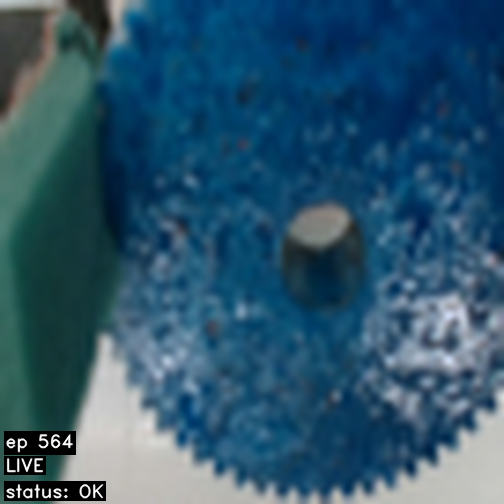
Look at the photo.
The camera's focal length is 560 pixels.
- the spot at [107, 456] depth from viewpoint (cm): 40.6
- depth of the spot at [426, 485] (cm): 39.7
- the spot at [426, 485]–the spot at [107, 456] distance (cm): 24.9
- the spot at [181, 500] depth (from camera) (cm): 40.9
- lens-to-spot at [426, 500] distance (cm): 39.9
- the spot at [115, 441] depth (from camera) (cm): 40.3
